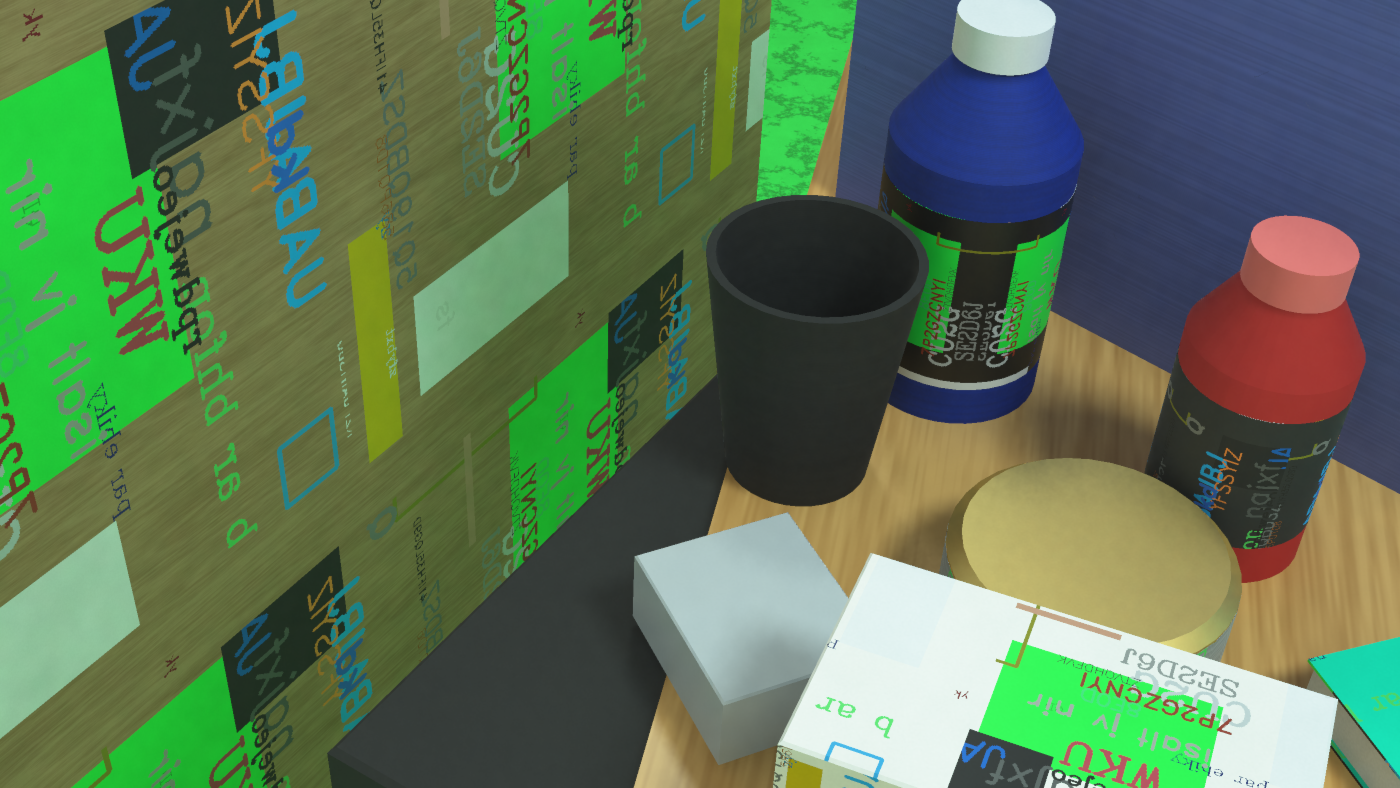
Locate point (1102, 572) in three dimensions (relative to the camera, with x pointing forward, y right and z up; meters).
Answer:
(0.500, 0.114, -0.051)

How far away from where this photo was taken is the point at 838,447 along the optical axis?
0.549 metres

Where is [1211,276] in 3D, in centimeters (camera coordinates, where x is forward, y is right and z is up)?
(59.8, 17.4, 4.0)

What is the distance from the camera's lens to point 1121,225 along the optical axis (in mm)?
615

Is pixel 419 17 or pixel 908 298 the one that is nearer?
pixel 908 298

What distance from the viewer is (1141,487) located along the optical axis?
0.528 meters

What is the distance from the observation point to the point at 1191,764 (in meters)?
0.395

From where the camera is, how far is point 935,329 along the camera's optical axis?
1.901 feet

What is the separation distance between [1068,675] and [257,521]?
0.655m

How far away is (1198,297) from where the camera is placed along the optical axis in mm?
605

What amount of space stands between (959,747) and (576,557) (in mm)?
182

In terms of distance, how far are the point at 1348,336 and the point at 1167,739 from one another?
162 millimetres

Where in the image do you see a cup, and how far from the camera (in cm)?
(809, 366), 52.0 cm

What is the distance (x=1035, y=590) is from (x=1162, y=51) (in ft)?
0.631

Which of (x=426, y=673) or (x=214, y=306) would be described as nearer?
(x=426, y=673)

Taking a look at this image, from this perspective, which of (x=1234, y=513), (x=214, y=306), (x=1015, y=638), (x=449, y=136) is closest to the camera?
(x=1015, y=638)

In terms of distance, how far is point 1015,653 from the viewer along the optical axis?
1.374ft

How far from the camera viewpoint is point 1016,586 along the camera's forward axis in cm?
49.4
